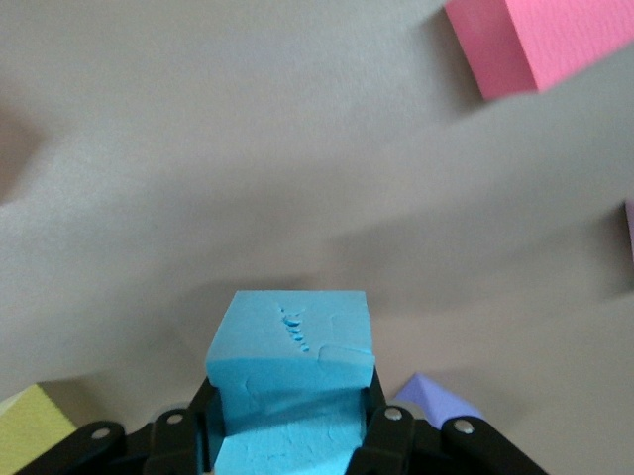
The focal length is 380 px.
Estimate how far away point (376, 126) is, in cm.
23.3
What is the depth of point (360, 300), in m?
0.165
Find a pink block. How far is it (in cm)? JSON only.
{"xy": [522, 45], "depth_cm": 17.0}
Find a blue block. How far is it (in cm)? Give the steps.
Pixel: (291, 358)
Opposite edges: (211, 382), (369, 382)
Size in pixels = 369 - 211 = 158 px
True size ≈ 5.5 cm
Depth = focal length * true size / size in pixels = 380 * 5.5 / 158 = 13.2 cm
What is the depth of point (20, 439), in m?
0.248
